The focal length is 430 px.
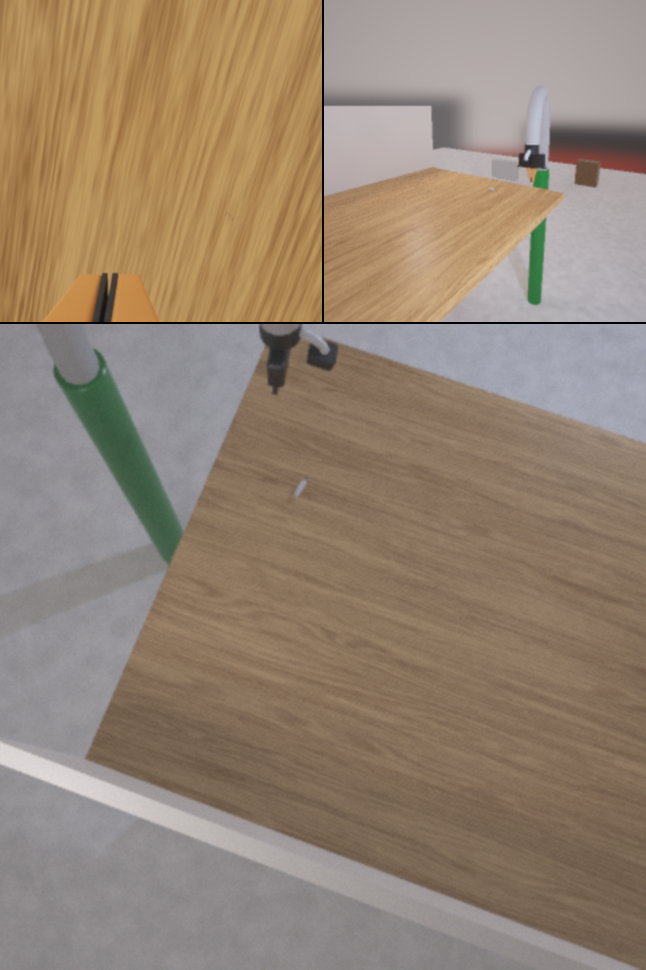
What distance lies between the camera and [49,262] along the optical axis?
15.3 cm

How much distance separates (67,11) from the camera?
126 mm

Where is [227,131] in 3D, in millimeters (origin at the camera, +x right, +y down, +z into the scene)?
(21, -10, 137)

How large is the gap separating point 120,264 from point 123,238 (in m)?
0.01

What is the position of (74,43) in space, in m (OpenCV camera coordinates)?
(-0.026, -0.036, 0.129)

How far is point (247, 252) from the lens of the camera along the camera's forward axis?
151 mm

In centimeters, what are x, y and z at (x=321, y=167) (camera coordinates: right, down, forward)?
(5.2, 0.2, 14.1)

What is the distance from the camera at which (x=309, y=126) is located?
13.6 cm

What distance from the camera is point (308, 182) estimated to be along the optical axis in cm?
14.2

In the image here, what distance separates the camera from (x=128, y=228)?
14.9 cm

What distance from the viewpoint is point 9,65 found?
0.13m

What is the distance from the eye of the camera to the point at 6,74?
0.13 metres

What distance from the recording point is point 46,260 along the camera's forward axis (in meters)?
0.15

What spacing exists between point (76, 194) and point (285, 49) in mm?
82
